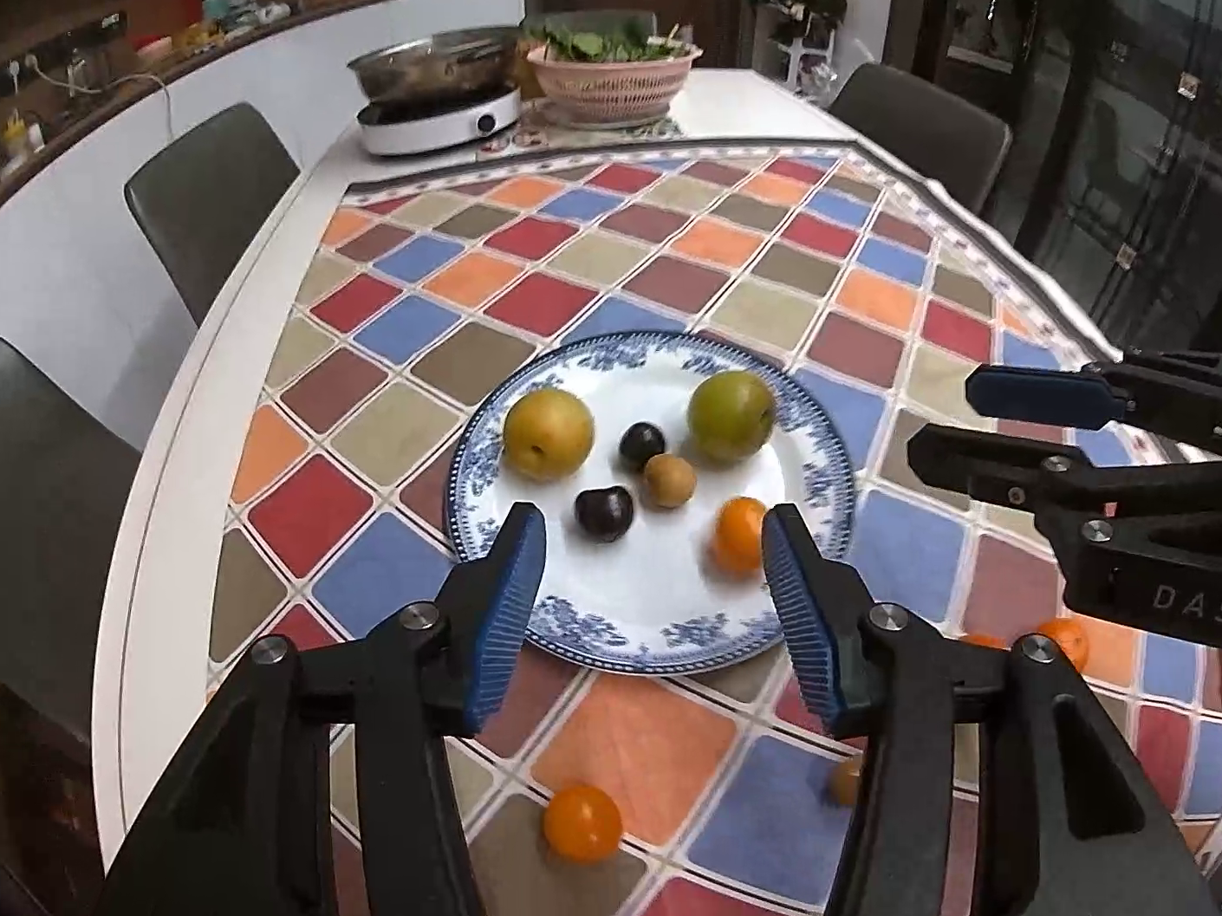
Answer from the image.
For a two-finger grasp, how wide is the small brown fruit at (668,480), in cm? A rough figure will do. 3cm
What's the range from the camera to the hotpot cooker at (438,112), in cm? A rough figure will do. 60cm
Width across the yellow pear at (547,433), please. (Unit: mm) 47mm
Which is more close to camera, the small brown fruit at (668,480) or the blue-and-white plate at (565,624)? the blue-and-white plate
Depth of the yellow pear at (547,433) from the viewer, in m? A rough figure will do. 0.26m
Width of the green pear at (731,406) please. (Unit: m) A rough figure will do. 0.05m
